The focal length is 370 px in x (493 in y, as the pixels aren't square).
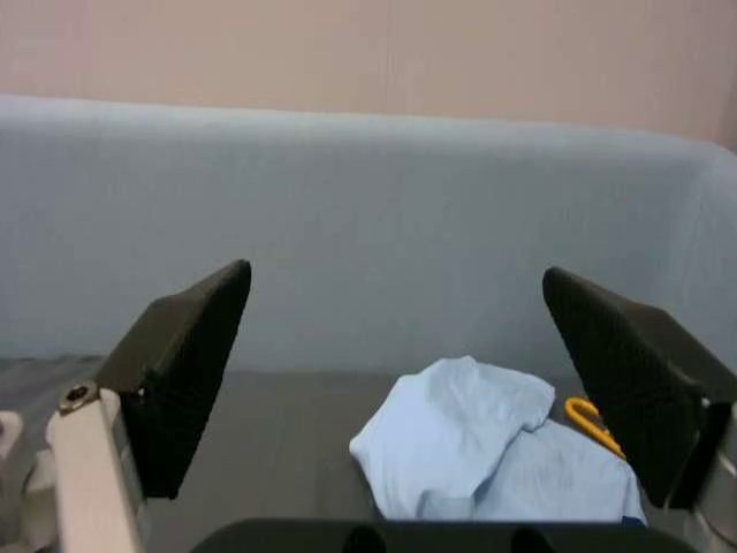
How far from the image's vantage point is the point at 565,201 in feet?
2.259

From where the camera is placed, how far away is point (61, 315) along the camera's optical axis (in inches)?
29.62

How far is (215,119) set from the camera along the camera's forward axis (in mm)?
679

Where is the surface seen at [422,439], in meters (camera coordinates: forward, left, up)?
(0.417, -0.063, -0.135)

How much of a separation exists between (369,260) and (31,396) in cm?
57.5

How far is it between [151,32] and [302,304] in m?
0.495

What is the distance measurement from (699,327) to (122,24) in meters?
1.162

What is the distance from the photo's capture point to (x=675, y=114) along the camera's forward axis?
2.448 ft

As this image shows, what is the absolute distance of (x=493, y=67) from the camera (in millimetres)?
739

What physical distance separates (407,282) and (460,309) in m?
0.114

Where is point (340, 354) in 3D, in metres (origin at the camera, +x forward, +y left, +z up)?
(0.764, 0.052, -0.116)

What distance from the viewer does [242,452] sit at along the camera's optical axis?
19.28 inches

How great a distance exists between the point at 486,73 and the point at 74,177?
0.803 metres

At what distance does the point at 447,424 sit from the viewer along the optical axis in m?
0.426

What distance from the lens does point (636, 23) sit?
0.708 metres

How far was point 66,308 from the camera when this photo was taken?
29.49 inches

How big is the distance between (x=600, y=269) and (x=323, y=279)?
0.537 meters

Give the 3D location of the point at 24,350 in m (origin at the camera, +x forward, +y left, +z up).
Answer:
(0.767, 0.706, -0.112)
